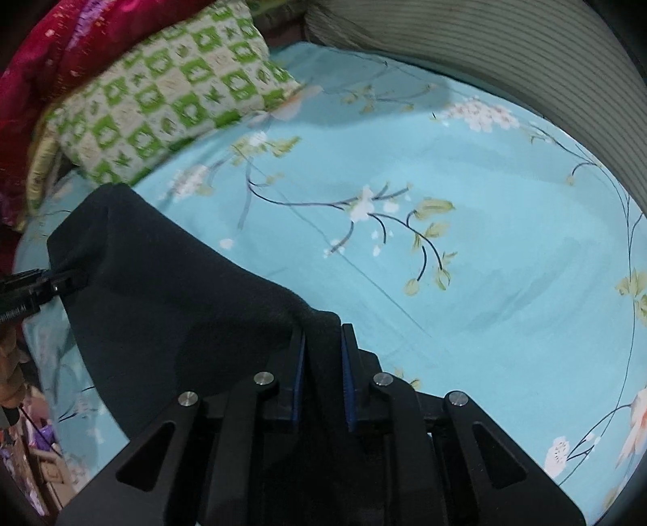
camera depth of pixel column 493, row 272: 12 centimetres.
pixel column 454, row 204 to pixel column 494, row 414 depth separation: 6 centimetres.
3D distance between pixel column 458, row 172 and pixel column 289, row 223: 13 centimetres.
